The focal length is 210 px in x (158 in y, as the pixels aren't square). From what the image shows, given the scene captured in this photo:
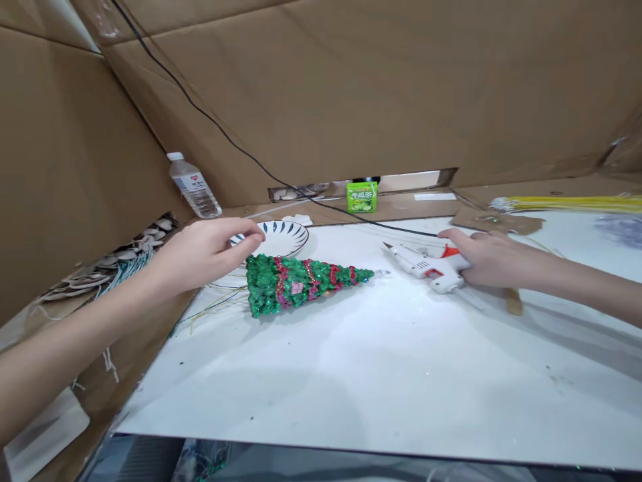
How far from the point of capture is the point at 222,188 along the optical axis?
57.9 cm

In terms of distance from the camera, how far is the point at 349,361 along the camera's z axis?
0.21 metres

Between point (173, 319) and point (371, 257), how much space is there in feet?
1.05

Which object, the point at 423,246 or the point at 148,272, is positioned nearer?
the point at 148,272

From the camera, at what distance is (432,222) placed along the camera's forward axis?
452 mm

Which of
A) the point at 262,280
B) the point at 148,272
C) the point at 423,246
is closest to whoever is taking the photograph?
the point at 148,272

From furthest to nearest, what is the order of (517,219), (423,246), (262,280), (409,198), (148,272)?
(409,198), (517,219), (423,246), (262,280), (148,272)

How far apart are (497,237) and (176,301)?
44.2cm

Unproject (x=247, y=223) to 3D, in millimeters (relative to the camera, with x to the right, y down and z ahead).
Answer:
(-78, -25, 218)

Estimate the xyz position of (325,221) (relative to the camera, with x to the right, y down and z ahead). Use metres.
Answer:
(0.009, -0.060, 0.492)

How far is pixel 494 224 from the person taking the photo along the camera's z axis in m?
0.41

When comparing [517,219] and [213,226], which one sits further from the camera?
[517,219]

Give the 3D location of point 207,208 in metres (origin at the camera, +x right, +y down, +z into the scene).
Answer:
(-0.321, -0.122, 0.576)

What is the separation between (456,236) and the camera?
0.29 metres

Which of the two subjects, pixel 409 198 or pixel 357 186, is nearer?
pixel 357 186

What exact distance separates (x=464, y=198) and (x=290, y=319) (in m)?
0.53

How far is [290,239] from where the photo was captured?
42.7 cm

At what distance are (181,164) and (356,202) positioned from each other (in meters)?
0.43

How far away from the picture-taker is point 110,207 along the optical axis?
0.39 meters

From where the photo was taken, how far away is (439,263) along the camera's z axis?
295 mm

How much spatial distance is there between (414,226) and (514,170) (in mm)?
343

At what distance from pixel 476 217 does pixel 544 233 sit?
99mm

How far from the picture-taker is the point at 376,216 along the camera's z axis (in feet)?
1.61
